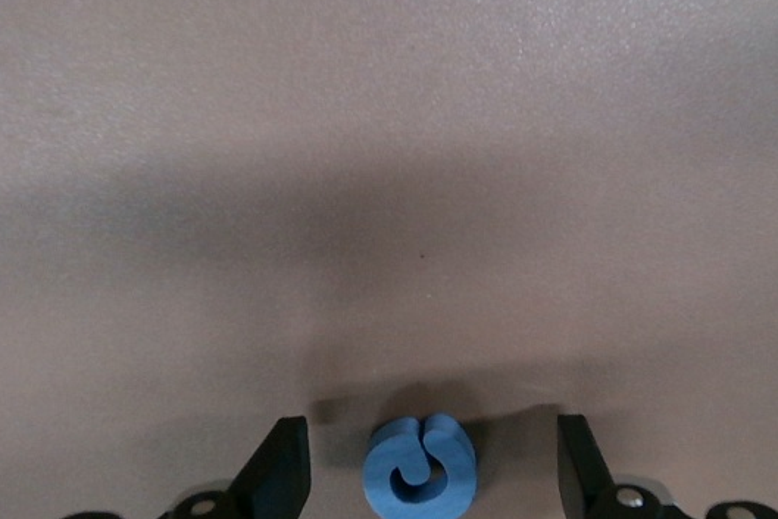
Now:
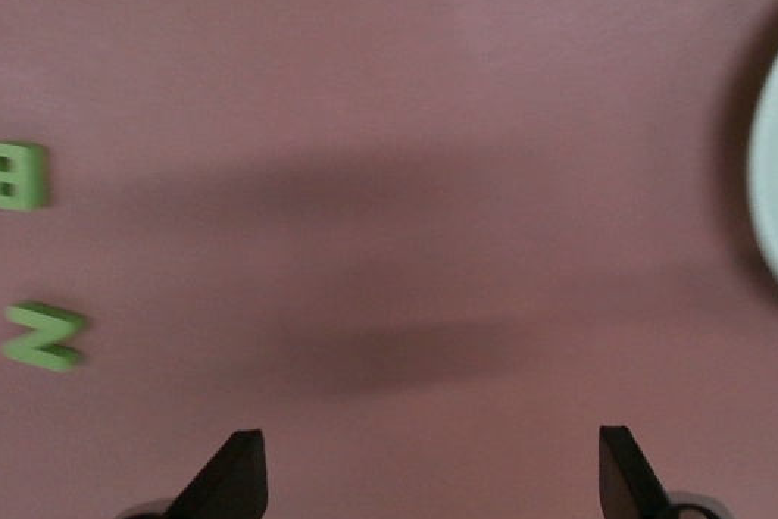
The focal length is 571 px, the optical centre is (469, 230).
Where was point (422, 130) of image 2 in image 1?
[485, 135]
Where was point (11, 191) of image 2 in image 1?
out of view
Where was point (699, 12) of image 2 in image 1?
out of view
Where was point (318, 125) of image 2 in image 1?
[290, 138]
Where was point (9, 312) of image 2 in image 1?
out of view
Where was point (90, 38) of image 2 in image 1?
out of view
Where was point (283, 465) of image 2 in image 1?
out of view
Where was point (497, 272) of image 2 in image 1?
[627, 381]
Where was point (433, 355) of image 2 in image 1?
out of view
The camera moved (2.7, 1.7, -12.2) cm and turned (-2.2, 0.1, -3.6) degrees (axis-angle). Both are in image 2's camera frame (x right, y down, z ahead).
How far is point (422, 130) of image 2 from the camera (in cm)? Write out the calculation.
Same point in image 1: (485, 135)
Lens distortion: small
Without the rotation = (485, 135) rotated by (2.2, -0.1, 3.6) degrees = (491, 114)
Disparity in x = 491 − 422 = 69 px
Pixels from centre = 491 − 469 = 22 px
Depth = (focal length × move right − pixels from centre × move ahead) ÷ disparity = (571 × 2.7 − 22 × (-12.2)) ÷ 69 = (1541.7 − (-268.4)) ÷ 69 = 1810.1 ÷ 69 = 26.2 cm
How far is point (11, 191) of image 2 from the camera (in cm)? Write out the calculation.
Same point in image 1: out of view, so can't triangulate
Depth ≈ 26.3 cm
